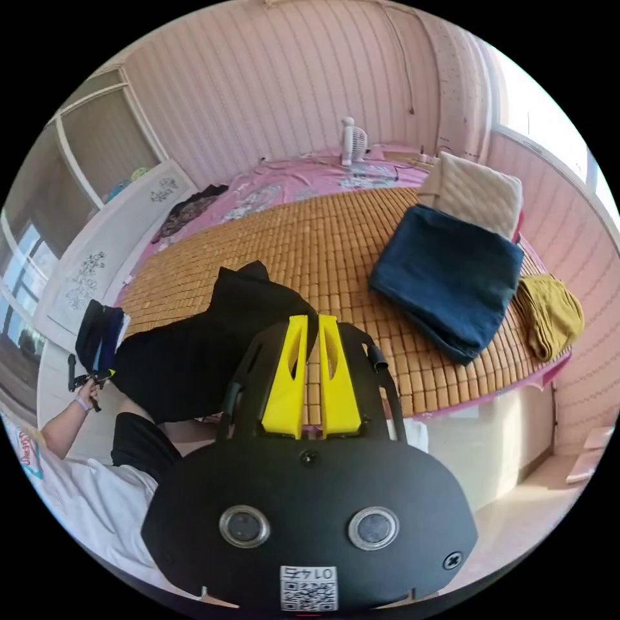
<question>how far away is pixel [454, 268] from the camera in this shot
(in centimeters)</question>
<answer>Approximately 29.0 centimeters.</answer>
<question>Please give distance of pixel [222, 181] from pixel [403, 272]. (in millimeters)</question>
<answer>Approximately 1992 millimeters.</answer>
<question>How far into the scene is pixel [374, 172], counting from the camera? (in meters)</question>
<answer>Approximately 0.759 meters.</answer>
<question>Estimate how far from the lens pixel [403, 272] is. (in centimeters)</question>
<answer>Approximately 34.0 centimeters.</answer>
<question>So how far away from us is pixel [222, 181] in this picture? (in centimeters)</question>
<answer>Approximately 141.5 centimeters.</answer>
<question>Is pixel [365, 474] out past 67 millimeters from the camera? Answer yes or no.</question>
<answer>No.</answer>
